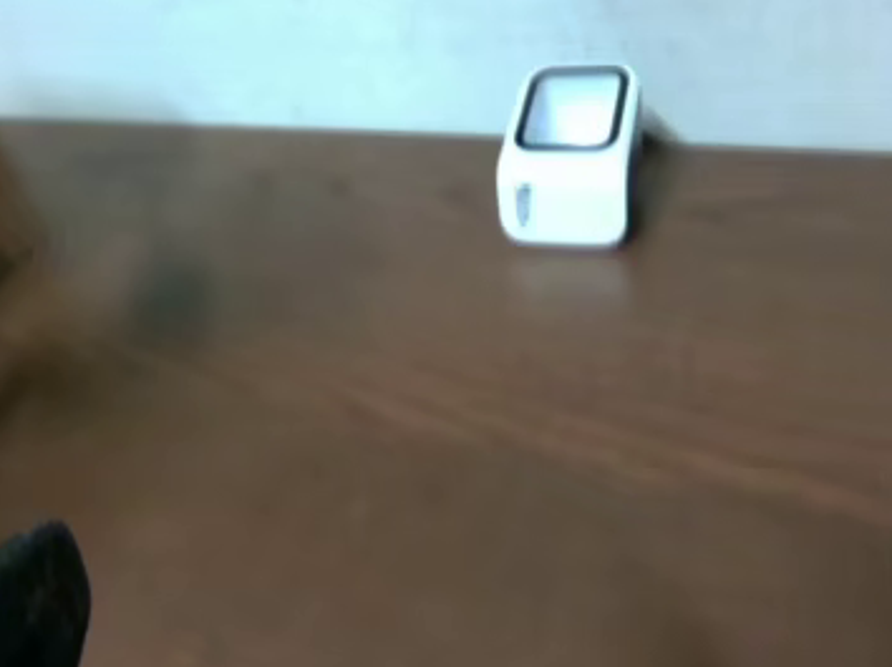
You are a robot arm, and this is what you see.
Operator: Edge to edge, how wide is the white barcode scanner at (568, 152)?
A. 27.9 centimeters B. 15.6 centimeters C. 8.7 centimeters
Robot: C
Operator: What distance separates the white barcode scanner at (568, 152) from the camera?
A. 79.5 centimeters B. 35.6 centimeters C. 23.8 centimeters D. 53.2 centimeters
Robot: D
